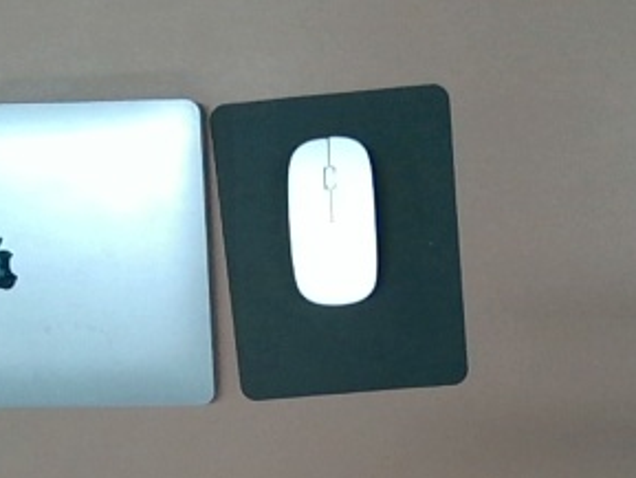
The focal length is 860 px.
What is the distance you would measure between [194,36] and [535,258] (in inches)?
10.94

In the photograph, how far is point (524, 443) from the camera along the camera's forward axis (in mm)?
600

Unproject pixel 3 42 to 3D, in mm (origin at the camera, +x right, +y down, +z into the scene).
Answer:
(-213, -131, 614)

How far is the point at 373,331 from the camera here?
0.604 meters

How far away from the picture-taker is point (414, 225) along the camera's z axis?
0.598 m

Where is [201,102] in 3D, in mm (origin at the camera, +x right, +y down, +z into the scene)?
(-79, -91, 606)

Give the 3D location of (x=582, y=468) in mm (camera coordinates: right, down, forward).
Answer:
(193, 166, 598)

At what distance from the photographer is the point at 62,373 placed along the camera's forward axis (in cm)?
61.6

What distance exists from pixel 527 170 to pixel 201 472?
319 millimetres

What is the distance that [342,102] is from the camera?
0.598 metres

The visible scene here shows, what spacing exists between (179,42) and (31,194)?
14.5 cm

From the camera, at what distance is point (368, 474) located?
24.00 inches

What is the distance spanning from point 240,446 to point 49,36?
312mm

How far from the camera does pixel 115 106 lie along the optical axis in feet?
1.975

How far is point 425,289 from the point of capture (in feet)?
1.968

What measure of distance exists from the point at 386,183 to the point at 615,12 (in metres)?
0.189

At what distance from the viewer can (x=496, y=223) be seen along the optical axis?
59.5 centimetres

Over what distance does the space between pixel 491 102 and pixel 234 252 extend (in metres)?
0.205
